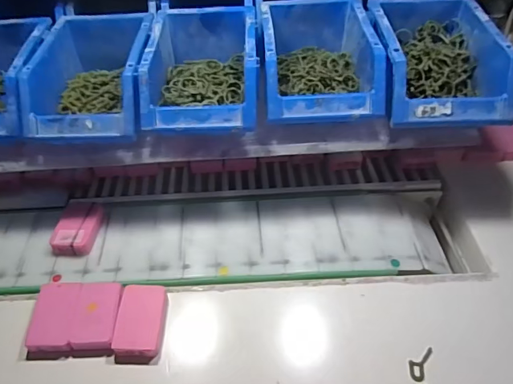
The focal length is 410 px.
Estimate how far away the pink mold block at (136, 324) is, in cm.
42.6
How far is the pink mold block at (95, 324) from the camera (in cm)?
43.3
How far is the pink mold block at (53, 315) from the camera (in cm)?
43.6
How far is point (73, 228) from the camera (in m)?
0.495
